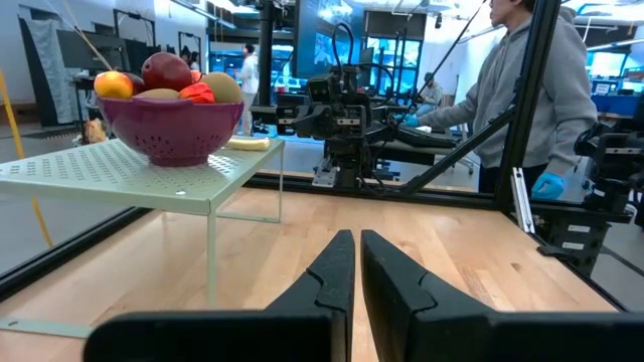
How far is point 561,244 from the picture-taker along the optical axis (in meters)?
0.74

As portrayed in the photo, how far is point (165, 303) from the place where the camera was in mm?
365

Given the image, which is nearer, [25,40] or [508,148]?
[508,148]

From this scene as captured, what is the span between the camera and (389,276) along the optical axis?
73mm

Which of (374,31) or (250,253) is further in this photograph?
(374,31)

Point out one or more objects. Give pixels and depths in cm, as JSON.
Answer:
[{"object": "dark red ball", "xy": [166, 70], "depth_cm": 32.9}, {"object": "grey hoodie", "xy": [566, 88], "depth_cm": 83.9}]

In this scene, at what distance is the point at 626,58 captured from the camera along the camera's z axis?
13.453ft

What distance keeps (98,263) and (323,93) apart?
444 mm

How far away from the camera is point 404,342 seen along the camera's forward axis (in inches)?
2.50

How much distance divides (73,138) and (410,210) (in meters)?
5.02

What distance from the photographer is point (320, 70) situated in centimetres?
128.6

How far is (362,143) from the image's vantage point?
73.0 centimetres

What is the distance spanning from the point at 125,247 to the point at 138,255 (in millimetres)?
36

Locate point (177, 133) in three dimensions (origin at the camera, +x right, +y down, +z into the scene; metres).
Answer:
(-0.141, -0.049, 0.311)

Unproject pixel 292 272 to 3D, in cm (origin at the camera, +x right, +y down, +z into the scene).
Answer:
(-4.4, 12.0, 44.5)

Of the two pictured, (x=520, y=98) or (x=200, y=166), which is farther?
(x=520, y=98)

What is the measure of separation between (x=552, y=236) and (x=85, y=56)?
452.7cm

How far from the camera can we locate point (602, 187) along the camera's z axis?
0.74 m
